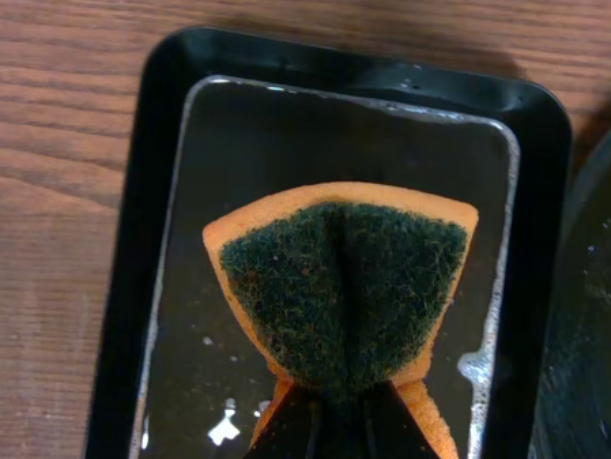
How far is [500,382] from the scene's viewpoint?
0.21 meters

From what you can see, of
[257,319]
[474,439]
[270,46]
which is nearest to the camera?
[257,319]

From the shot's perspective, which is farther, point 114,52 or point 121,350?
point 114,52

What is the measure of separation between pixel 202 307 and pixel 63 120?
0.379 feet

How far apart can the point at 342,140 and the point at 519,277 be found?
111mm

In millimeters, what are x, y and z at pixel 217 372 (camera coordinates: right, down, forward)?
(-43, 70, 221)

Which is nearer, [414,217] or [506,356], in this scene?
[414,217]

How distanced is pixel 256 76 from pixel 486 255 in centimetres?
14.6

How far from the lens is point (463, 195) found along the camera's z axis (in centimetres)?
22.0

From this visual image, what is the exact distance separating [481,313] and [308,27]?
0.561 feet

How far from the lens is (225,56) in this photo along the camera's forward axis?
0.21 m

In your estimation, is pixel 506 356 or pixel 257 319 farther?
pixel 506 356

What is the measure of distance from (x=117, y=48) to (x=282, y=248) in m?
0.19

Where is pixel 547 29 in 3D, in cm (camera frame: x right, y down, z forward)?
(12.9, -10.7, 22.4)

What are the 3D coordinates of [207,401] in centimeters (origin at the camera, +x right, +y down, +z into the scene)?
(-4.8, 8.4, 22.1)

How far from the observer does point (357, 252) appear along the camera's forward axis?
0.09 meters

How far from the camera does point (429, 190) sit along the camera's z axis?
0.725ft

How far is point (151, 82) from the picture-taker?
18.9cm

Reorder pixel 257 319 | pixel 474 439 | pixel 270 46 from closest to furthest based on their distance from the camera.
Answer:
1. pixel 257 319
2. pixel 270 46
3. pixel 474 439

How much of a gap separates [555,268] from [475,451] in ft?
0.34

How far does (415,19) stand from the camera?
226 millimetres

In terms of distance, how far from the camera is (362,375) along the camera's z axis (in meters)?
0.08

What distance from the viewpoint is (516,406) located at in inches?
7.86
